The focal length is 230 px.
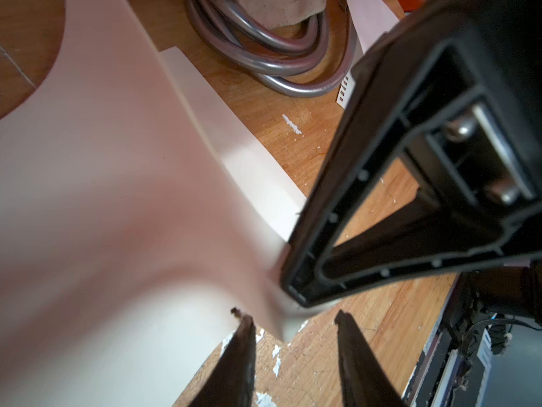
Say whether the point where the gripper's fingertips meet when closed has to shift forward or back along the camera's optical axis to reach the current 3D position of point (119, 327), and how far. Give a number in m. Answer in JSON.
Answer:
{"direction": "forward", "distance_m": 0.062}

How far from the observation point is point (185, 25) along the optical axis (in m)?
0.22

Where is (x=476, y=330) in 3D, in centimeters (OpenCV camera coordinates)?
(28.5, 16.5, 29.7)

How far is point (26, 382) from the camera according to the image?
0.14m

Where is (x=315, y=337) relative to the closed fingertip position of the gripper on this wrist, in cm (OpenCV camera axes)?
(3.5, 6.9, 11.6)

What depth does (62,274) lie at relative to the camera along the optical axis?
0.499 feet

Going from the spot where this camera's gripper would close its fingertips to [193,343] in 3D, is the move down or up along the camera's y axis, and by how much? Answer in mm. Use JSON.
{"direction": "down", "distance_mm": 46}

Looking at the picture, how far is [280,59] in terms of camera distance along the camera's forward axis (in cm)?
22.0

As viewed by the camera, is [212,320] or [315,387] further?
[315,387]

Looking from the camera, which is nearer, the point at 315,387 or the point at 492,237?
the point at 492,237

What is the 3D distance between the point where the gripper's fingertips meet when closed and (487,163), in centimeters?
8.6

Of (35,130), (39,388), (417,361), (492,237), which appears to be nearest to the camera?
(492,237)

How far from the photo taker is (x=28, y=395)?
0.14 m

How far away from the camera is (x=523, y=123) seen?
1.80 inches

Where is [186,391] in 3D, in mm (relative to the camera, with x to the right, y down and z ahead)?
(-58, 121, 166)

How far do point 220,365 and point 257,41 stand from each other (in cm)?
24.2

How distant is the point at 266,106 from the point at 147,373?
0.23m

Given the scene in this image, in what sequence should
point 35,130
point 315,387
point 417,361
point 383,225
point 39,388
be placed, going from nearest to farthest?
point 383,225, point 39,388, point 35,130, point 315,387, point 417,361

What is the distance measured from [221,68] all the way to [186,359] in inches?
9.27

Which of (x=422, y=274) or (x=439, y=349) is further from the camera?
(x=439, y=349)

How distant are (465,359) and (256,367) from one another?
0.30 meters

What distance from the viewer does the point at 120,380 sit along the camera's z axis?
15.3 cm

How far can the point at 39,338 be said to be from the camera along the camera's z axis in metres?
0.14

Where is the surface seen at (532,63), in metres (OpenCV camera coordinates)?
(0.055, -0.028, 0.043)

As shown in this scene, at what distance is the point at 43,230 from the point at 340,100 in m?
0.30

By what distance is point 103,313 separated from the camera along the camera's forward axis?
6.15 inches
